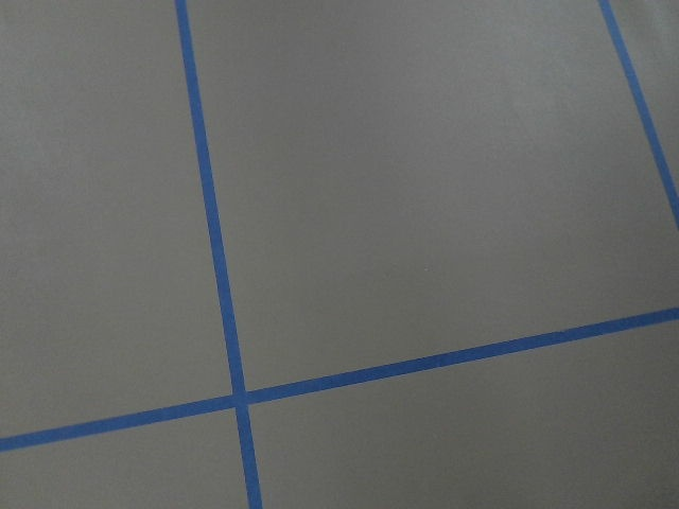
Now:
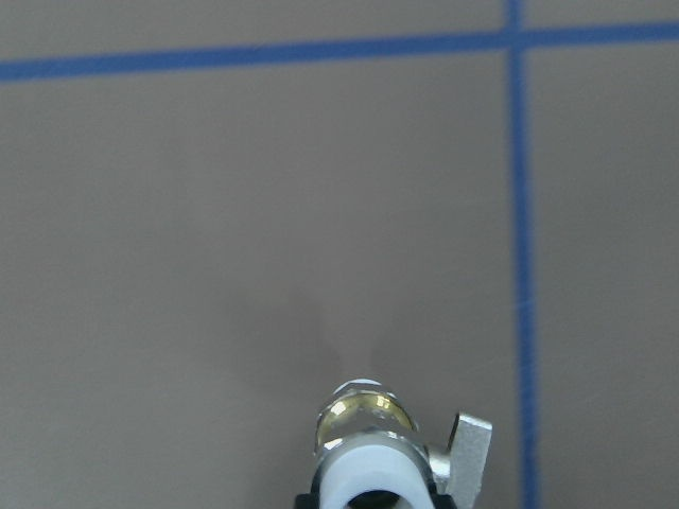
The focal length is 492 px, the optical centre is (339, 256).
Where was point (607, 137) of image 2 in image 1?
out of view
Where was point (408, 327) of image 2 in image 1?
out of view
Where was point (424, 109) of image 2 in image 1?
[631, 377]
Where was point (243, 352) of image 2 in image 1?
out of view
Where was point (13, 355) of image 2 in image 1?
out of view
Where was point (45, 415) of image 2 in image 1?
out of view
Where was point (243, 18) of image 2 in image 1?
[519, 326]
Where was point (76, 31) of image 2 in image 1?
[420, 338]
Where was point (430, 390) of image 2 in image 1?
out of view
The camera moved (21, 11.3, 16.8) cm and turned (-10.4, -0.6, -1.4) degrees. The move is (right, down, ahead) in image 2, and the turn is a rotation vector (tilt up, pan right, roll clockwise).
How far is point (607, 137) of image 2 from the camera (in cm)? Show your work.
Same point in image 1: out of view, so can't triangulate
Depth by eye ≈ 27.6 cm
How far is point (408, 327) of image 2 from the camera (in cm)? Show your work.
Same point in image 1: out of view, so can't triangulate
Depth by eye ≈ 27.3 cm
